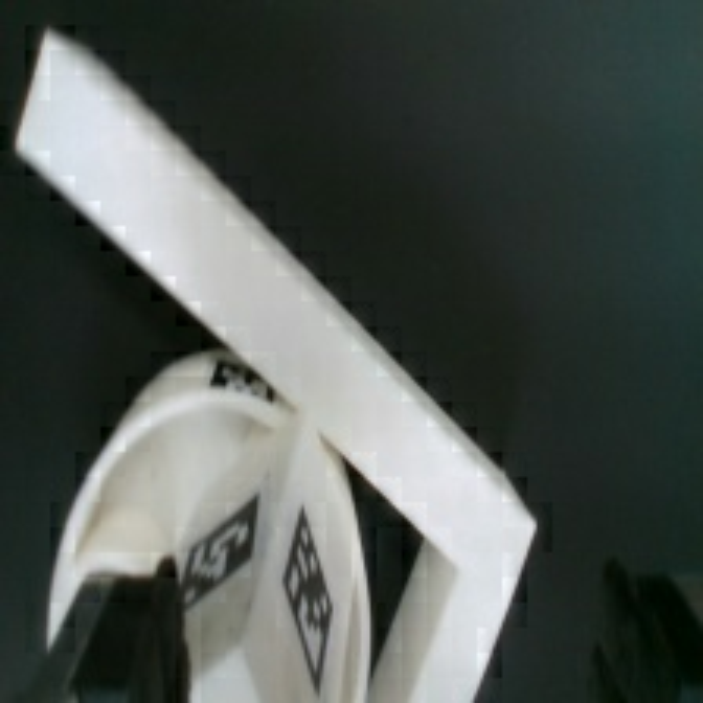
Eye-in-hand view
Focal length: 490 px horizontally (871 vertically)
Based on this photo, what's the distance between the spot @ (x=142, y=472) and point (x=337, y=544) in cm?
~7.3 cm

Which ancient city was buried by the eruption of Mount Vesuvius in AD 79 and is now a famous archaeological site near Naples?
Pompeii

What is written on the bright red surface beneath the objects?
The surface beneath the objects is not bright red but dark, and no writing is visible on it.

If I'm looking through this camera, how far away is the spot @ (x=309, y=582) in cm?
~12.8 cm

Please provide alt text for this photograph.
A white angled bar rests beside a rounded white object with black-and-white markers on a dark surface.

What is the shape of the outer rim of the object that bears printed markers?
Its outer rim is rounded.

